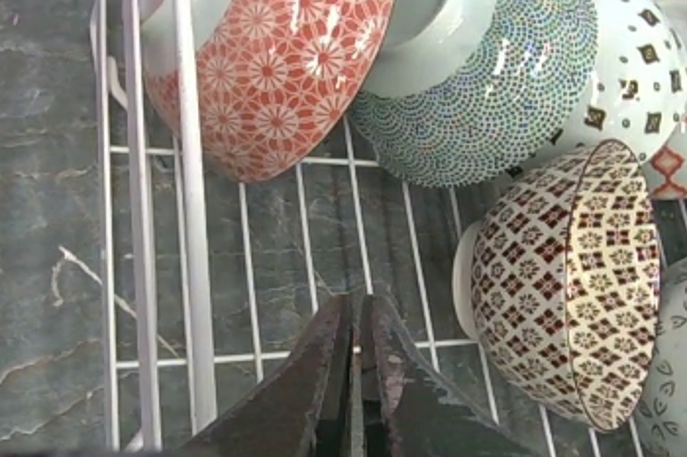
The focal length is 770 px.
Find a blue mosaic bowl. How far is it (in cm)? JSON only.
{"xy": [483, 63], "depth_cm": 28.3}
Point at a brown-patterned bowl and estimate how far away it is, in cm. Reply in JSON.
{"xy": [558, 273], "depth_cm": 27.7}
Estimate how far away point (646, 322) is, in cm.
27.9
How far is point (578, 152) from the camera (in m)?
0.319
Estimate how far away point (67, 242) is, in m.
0.314
